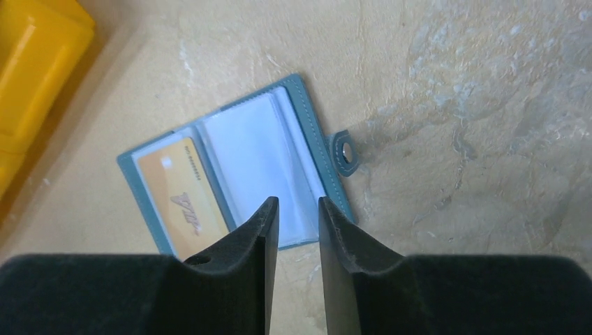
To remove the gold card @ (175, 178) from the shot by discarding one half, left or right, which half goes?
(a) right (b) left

(b)

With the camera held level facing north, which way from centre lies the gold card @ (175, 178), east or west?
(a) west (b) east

(a)

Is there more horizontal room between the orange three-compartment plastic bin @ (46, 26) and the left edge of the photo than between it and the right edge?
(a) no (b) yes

(a)

